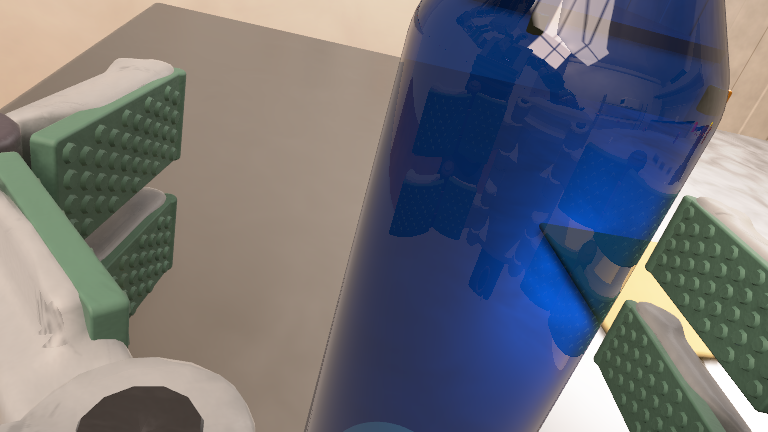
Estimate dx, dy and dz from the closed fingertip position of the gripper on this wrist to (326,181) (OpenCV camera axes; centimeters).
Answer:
(-4.7, -2.7, 23.9)

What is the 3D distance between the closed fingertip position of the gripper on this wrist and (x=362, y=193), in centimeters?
23.8

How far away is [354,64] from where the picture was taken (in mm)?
639

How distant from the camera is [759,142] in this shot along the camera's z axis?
0.821 m

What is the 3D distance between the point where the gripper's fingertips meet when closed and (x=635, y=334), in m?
0.058

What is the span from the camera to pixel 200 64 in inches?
19.97

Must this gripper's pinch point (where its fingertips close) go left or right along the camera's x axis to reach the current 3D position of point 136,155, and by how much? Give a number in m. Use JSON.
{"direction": "left", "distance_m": 0.053}

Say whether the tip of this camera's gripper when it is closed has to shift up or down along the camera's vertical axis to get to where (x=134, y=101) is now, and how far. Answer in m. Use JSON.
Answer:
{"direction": "up", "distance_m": 0.023}

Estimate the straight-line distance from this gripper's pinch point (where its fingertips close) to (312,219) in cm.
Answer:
19.9

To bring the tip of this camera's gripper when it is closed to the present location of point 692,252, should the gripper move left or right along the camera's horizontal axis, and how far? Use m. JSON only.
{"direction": "right", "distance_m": 0.059}

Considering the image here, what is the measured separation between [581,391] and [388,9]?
1.427 m

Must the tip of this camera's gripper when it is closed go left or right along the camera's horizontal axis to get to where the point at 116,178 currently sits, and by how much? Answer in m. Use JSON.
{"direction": "left", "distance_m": 0.053}

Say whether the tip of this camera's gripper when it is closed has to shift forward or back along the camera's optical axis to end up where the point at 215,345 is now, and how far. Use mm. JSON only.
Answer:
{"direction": "forward", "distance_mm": 92}

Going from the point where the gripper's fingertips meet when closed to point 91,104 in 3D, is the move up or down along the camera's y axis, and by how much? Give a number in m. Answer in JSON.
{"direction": "up", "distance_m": 0.021}

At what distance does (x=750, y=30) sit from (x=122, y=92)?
350.9cm

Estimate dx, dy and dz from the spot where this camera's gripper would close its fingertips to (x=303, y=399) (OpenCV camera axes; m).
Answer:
(-0.038, 0.067, 0.080)

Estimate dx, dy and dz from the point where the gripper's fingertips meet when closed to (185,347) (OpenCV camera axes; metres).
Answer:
(-0.087, 0.049, 0.087)

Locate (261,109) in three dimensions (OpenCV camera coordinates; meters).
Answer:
(-0.102, -0.089, 0.449)

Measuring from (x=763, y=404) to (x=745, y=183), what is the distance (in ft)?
2.069

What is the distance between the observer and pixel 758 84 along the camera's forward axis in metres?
2.999
